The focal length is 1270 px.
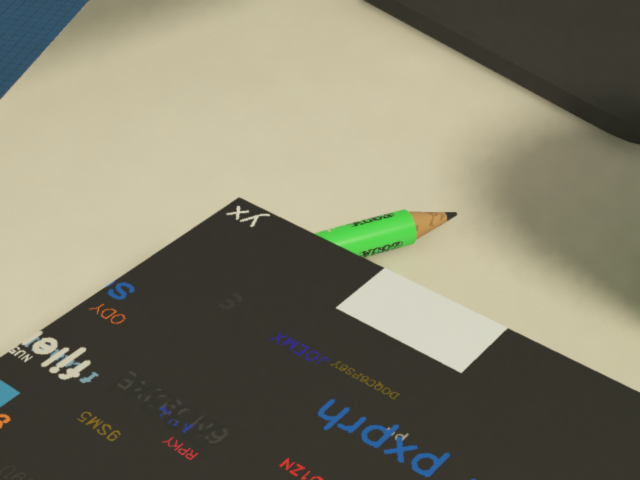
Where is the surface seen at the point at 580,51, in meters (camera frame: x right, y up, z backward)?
(0.085, 0.062, -0.416)

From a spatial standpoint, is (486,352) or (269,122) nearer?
(486,352)

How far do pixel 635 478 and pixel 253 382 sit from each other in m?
0.07

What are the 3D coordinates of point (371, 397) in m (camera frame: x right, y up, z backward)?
(0.010, -0.031, -0.250)

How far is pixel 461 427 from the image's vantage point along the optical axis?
24.4 cm

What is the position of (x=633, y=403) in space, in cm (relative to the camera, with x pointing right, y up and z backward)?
(6.2, -3.2, -25.0)

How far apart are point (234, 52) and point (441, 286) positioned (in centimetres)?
13.9

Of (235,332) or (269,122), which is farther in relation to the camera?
(269,122)

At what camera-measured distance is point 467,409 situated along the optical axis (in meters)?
0.25

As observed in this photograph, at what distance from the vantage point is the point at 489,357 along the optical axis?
0.26 meters

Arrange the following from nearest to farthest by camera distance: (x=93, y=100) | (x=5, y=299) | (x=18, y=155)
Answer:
(x=5, y=299), (x=18, y=155), (x=93, y=100)

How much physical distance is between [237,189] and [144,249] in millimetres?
37

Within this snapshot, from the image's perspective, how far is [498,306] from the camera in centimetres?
32.6

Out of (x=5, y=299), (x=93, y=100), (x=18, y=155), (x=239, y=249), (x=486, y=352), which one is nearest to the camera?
(x=486, y=352)

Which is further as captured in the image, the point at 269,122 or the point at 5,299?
the point at 269,122

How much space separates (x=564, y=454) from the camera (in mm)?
239

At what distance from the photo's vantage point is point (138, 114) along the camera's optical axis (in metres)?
0.40

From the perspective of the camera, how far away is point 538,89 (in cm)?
40.8

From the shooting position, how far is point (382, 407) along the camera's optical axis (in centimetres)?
24.8

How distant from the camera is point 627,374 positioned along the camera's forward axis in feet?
1.01

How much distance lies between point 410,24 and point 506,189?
0.330 feet

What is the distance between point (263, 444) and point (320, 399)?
0.054 ft

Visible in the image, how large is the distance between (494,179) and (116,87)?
0.13 metres
